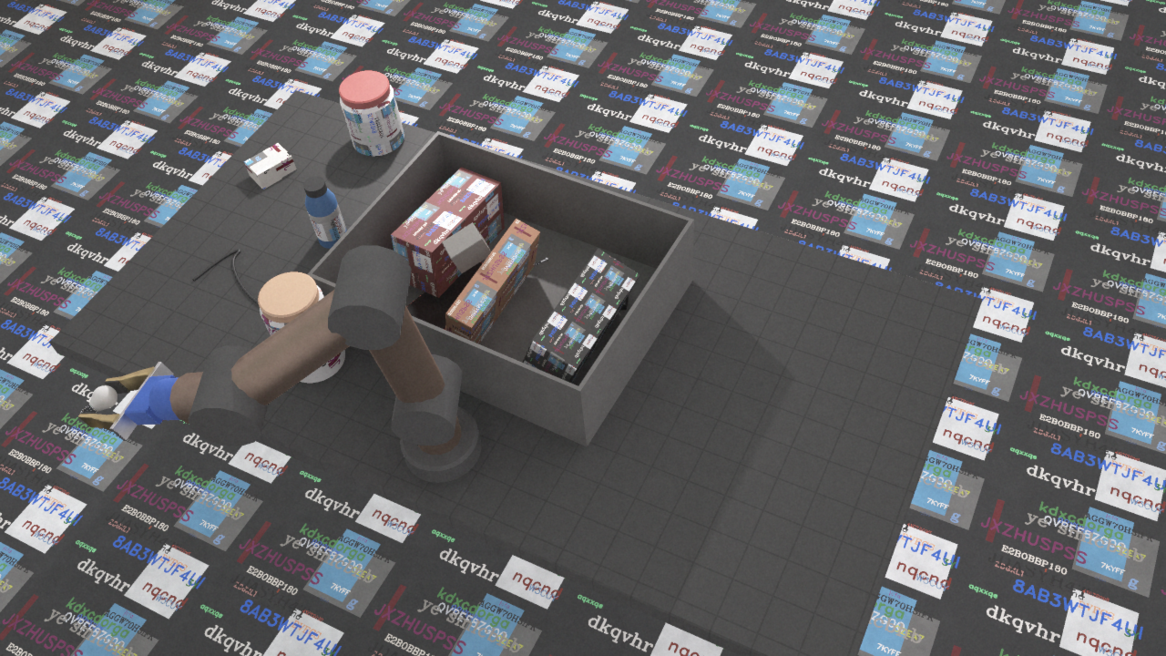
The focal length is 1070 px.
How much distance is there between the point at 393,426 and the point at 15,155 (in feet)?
6.951

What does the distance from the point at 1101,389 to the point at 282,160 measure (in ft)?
5.341

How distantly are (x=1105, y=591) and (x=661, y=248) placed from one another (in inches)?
42.85

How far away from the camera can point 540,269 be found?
4.892 feet

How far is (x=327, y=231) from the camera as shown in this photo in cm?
151.9

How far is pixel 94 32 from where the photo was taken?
3119 mm

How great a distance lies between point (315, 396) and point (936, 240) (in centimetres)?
156.7

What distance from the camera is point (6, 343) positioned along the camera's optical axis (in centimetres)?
240.1

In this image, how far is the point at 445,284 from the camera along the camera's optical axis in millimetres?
1453

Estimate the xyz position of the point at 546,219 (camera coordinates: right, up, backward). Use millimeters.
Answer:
(-53, 156, -1523)

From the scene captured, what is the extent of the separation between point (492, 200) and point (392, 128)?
260 mm

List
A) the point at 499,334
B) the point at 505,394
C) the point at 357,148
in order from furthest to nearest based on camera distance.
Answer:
the point at 357,148 > the point at 499,334 > the point at 505,394

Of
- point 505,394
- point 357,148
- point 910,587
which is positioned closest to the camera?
point 505,394

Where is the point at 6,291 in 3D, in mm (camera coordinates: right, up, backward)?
(-1352, 87, -2500)

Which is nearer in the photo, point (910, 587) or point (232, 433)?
point (232, 433)

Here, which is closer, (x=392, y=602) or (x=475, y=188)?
(x=475, y=188)

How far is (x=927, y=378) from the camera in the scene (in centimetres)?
134.0

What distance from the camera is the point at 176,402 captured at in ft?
3.738

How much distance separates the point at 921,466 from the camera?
4.143ft

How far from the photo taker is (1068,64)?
2752 mm

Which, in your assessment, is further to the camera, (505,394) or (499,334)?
(499,334)

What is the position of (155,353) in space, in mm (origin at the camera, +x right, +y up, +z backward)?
(-580, -35, -1446)

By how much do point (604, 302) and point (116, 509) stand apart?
1.304 metres
